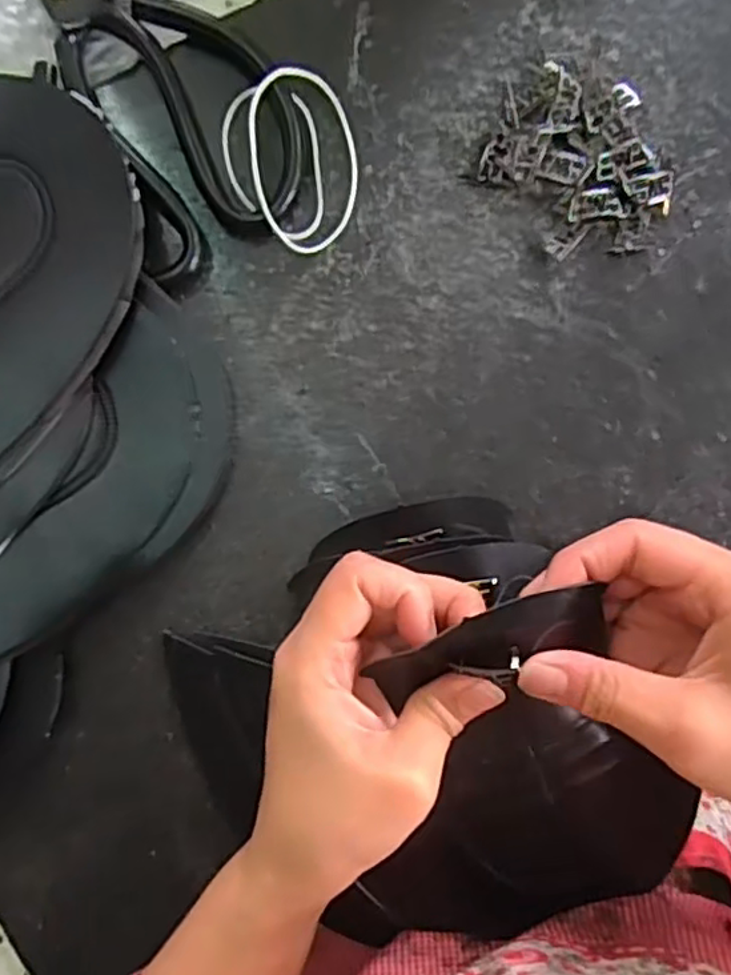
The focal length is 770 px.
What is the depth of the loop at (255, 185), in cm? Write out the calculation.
Endpoints: (292, 65), (292, 254)
Actual size ≈ 7.5 cm
Apparent size = 254 − 65 = 189 px
Distance = focal length × actual size / apparent size = 770 × 7.5 / 189 = 30.6 cm
